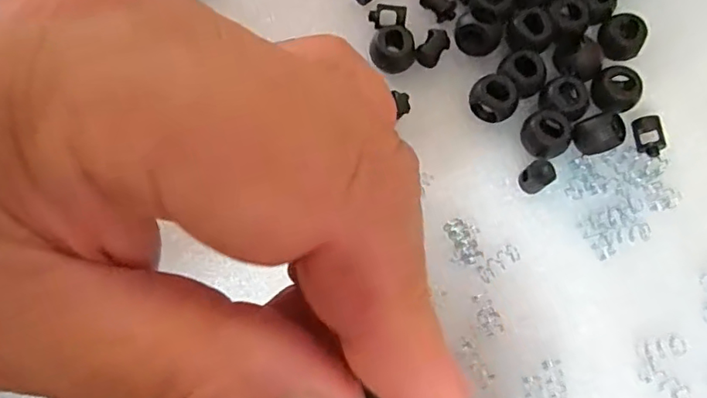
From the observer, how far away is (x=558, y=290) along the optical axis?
195mm

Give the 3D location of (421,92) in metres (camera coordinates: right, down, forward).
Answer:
(0.026, -0.042, 0.215)

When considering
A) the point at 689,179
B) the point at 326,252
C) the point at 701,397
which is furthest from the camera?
the point at 689,179

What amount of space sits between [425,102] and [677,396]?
0.135 metres

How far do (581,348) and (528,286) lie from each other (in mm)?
27

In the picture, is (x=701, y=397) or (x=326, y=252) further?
(x=701, y=397)

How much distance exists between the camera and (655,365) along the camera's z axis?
18.9 cm

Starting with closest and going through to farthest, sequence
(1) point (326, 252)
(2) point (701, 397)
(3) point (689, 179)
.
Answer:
(1) point (326, 252), (2) point (701, 397), (3) point (689, 179)

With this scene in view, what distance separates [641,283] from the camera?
0.197 metres

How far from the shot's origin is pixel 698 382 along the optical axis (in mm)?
187

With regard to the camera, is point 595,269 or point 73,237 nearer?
point 73,237

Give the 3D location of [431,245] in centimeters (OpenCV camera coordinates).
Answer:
(2.8, 1.6, 19.6)

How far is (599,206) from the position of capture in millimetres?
203

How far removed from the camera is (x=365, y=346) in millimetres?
76

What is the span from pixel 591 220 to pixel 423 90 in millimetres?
79

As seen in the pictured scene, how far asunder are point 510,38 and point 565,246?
82 mm

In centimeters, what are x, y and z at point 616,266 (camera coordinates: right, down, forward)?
(9.5, 2.4, 19.8)

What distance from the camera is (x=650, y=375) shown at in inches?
7.40

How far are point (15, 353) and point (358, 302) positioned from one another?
0.159ft

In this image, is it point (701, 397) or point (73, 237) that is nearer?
point (73, 237)

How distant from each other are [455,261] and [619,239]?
6.2 centimetres

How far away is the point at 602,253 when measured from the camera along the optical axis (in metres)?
0.199

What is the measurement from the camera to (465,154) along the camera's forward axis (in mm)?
212
